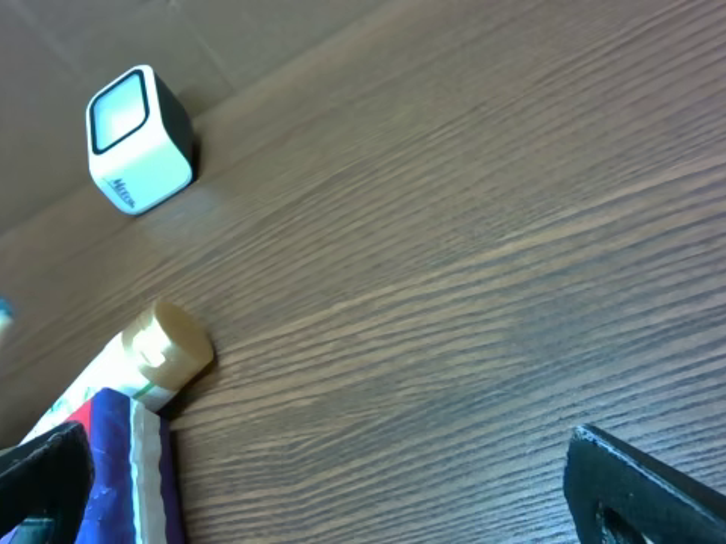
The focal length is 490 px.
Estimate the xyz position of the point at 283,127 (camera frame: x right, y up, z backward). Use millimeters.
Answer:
(-73, 132, -443)

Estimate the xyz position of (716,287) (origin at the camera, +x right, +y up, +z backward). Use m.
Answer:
(0.130, -0.006, -0.190)

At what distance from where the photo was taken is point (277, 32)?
20.68 inches

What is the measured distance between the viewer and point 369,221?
30.4cm

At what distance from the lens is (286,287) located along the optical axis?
302 mm

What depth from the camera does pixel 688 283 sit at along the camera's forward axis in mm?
195

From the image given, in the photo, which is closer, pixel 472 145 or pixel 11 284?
pixel 472 145

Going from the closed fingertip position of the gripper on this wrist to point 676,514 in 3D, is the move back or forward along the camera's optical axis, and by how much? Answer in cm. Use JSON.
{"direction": "back", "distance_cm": 2.6}

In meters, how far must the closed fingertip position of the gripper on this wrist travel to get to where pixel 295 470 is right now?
0.140

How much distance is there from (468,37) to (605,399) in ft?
1.008

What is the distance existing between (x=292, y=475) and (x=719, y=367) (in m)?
0.169

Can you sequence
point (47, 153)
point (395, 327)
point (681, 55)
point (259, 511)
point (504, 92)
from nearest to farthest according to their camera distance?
point (259, 511) < point (395, 327) < point (681, 55) < point (504, 92) < point (47, 153)

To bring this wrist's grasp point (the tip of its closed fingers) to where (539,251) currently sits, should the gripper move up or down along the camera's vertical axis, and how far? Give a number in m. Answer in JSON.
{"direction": "up", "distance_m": 0.044}

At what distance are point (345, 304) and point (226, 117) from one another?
0.349 meters

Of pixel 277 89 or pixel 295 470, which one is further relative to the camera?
pixel 277 89

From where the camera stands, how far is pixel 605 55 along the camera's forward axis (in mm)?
298

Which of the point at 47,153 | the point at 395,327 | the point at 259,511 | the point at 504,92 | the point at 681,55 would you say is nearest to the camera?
the point at 259,511

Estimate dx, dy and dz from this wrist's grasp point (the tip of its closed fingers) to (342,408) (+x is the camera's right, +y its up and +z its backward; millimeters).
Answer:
(-2, -30, -135)

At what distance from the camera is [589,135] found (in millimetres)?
265

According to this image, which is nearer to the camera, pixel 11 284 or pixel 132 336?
pixel 132 336

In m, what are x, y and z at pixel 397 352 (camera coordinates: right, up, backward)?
(0.016, -0.038, -0.236)

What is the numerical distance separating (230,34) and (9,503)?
1.795 feet

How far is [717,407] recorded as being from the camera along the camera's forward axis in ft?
0.547

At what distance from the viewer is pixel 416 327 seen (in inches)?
9.44

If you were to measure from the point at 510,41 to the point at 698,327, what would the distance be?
0.252 meters

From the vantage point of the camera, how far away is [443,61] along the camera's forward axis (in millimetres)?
382

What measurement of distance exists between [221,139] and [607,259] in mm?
398
